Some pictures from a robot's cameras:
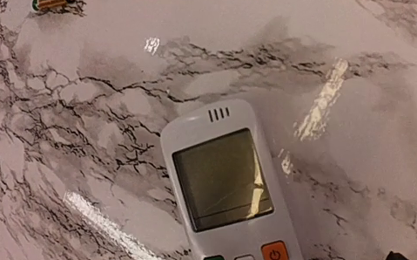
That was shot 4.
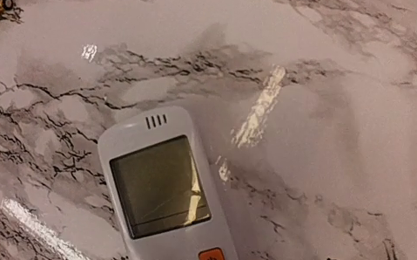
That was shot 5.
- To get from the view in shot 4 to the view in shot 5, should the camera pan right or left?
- right
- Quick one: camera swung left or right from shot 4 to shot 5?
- right
